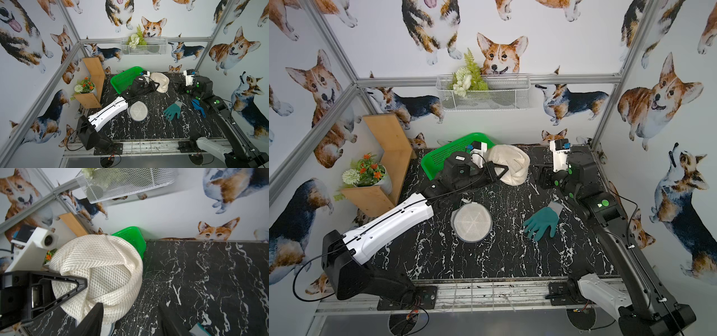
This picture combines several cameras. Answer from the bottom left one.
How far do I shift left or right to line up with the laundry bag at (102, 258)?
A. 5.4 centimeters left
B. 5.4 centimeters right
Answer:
A. 5.4 centimeters left
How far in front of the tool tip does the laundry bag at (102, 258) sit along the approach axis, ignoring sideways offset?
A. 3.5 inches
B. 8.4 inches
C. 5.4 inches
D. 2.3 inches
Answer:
A. 3.5 inches
